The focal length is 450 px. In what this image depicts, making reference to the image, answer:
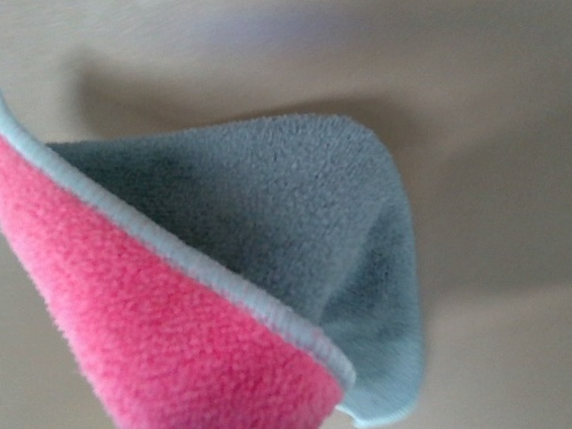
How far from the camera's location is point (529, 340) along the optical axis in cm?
21.5

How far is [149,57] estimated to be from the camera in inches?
6.62

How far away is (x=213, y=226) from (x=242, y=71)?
5.8 centimetres

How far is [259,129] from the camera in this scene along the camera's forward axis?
166 mm

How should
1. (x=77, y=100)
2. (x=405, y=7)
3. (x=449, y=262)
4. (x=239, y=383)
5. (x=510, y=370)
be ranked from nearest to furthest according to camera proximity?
(x=239, y=383)
(x=405, y=7)
(x=77, y=100)
(x=449, y=262)
(x=510, y=370)

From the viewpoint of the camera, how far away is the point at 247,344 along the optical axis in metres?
0.107

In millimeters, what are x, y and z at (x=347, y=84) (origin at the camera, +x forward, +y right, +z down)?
(168, 23, -48)

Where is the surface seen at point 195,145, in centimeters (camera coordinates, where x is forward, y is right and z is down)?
(16.4, -3.3, -2.5)

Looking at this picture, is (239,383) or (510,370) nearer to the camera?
(239,383)

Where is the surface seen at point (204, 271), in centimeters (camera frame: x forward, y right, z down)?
(11.6, -2.1, 1.5)

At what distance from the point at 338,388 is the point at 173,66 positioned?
12.7cm

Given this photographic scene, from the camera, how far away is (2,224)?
0.124 m

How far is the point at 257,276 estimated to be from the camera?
15.8 centimetres

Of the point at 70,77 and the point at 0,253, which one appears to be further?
the point at 0,253

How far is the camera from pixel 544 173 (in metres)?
0.177

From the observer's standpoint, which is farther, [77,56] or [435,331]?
[435,331]

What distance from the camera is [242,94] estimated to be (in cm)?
17.2

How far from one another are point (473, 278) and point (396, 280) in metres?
0.039

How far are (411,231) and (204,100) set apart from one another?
99 mm

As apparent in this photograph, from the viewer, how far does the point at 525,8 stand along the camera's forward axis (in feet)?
0.501

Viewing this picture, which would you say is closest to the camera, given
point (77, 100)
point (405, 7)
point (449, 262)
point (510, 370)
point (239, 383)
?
point (239, 383)

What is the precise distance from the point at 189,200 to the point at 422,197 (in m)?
0.094

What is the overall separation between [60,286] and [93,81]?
93 mm
